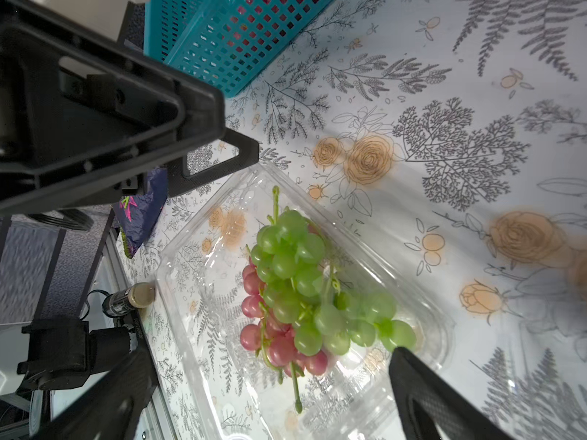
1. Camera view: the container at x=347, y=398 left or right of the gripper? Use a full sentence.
Relative to my fingers, the container at x=347, y=398 is on my right.
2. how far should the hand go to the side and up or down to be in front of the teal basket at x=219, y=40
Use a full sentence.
Getting the TCP in line with the teal basket takes 2.0 in to the left and 5.2 in up.
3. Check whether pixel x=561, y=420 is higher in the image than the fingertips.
No.
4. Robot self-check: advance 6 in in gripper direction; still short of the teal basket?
Yes
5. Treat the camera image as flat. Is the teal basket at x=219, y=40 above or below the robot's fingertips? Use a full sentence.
In the camera image, the teal basket at x=219, y=40 is above the robot's fingertips.
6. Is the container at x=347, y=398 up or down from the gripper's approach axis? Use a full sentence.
For pointing at the container at x=347, y=398, the required vertical shift in gripper coordinates is down.
